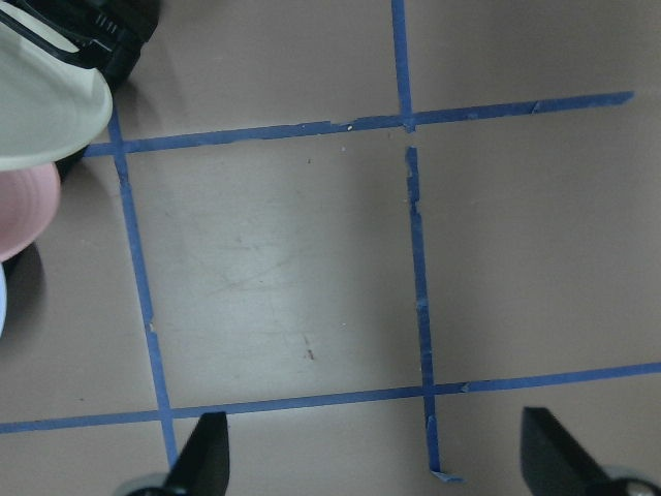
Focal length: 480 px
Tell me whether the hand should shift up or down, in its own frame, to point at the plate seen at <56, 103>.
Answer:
Shift up.
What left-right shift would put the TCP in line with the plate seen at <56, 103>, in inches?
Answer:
I'd say 8.3 inches to the left.
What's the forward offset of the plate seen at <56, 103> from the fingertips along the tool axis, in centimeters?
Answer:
Something like 19.6 centimeters.
